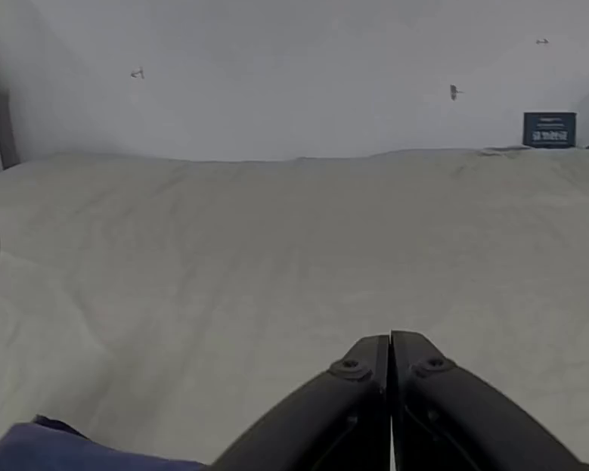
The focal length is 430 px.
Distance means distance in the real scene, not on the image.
Between pixel x=495, y=257 and pixel x=574, y=159, the distance is 23 inches.
From where the picture was taken, pixel x=469, y=387 is about 3 inches away.
From the viewpoint, pixel x=432, y=187 is farther than pixel x=583, y=207 by approximately 8 inches.
Of pixel x=574, y=159 and pixel x=495, y=257, the more remote from the camera is pixel x=574, y=159.
Along the camera's viewing axis, pixel x=240, y=295 is 23 inches out.
